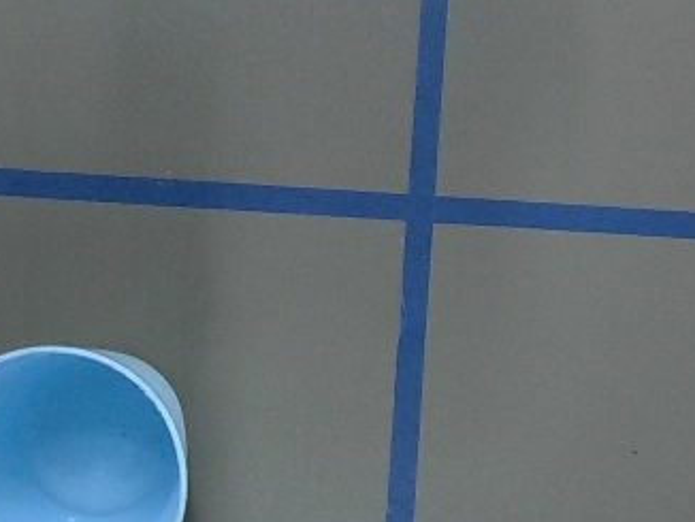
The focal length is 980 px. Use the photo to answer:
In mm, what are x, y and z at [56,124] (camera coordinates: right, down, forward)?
(-106, -50, 353)

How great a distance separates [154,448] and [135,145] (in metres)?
0.11

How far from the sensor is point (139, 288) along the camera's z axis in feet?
1.17

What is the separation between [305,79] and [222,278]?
79mm

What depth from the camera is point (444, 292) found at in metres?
0.36

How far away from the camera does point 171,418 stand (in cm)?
27.8

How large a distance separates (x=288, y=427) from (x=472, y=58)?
0.15 m

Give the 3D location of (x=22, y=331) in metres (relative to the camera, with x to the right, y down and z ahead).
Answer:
(-0.117, 0.025, 0.354)

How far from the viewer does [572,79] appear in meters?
0.36

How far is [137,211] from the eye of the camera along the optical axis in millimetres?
355

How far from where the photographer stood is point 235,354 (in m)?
0.36

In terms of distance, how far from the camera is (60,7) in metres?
0.35

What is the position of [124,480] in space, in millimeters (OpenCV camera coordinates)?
(-79, 78, 354)

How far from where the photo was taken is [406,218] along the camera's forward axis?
36.1cm

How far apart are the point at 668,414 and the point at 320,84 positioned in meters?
0.17

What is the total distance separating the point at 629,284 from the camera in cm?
36.5

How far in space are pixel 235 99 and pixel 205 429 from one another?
120 millimetres

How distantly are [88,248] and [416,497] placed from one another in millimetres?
149
